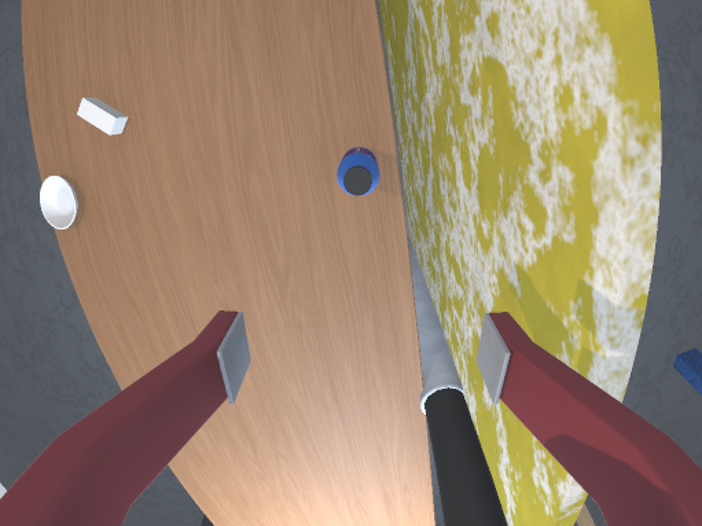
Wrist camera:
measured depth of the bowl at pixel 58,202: 551 millimeters
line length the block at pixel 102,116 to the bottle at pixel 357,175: 416 millimeters
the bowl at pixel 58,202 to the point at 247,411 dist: 536 millimeters
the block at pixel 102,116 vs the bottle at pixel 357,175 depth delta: 81 millimeters
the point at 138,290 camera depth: 613 millimeters
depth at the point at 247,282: 597 millimeters
